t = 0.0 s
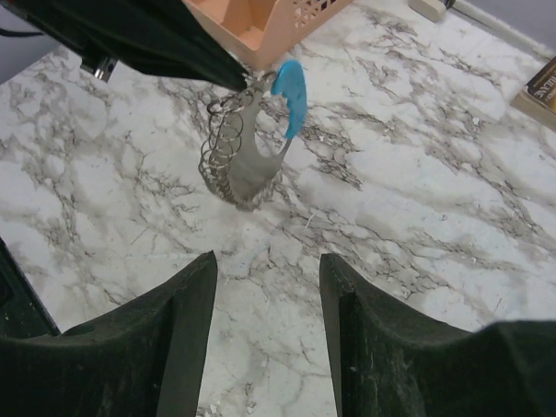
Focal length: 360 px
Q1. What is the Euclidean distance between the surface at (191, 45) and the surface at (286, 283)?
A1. about 0.28 metres

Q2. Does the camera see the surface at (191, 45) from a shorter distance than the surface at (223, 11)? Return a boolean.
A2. true

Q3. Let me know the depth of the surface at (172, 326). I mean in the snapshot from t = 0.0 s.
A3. about 0.09 metres

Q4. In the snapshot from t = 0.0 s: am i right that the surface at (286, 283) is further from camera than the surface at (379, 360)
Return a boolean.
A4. true

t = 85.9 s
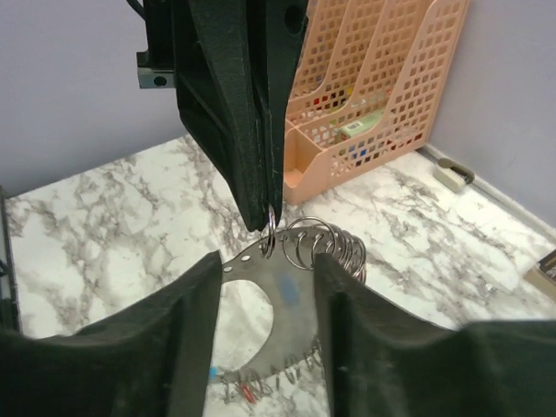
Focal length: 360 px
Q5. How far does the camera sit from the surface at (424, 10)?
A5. about 0.61 metres

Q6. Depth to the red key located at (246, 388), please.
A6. about 0.40 metres

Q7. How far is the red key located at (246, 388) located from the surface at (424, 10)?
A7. about 0.64 metres

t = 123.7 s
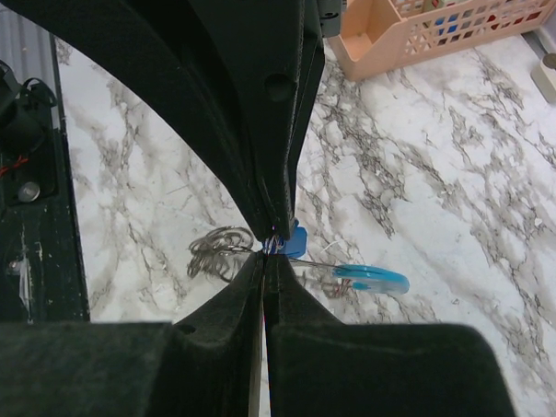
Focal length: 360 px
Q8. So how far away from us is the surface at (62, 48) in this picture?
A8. about 0.60 metres

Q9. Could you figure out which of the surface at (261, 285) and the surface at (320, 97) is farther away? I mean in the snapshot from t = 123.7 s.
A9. the surface at (320, 97)

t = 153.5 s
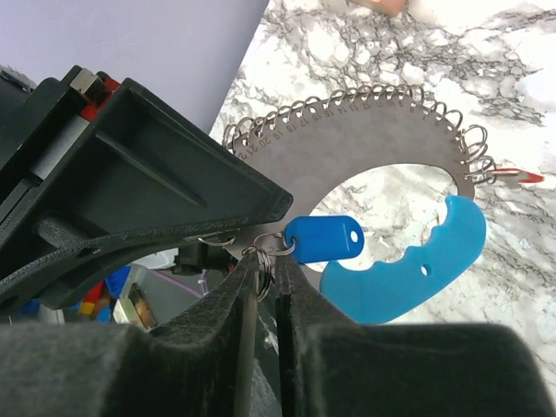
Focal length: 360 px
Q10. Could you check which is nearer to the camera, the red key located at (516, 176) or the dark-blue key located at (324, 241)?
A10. the dark-blue key

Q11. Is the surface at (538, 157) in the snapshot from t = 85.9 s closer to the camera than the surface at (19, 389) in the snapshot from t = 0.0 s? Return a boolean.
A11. false

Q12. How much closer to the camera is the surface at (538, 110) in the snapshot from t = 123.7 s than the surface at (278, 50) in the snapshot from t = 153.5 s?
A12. 0.16 metres

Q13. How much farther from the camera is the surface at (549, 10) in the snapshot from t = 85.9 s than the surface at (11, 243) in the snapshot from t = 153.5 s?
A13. 0.34 metres

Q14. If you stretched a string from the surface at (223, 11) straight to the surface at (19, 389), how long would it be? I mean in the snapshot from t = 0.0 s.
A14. about 0.64 metres

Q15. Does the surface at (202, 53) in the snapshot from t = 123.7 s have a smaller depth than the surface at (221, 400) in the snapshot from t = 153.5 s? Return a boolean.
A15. false

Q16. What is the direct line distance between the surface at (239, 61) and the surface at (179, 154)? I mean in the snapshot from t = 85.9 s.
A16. about 0.63 metres

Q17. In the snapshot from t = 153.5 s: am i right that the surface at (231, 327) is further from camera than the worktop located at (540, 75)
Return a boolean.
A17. false

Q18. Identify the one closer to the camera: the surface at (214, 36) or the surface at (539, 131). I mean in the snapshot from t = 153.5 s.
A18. the surface at (539, 131)

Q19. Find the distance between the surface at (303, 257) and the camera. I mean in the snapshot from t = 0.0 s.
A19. about 0.43 metres

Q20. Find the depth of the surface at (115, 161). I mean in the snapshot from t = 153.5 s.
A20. about 0.15 metres

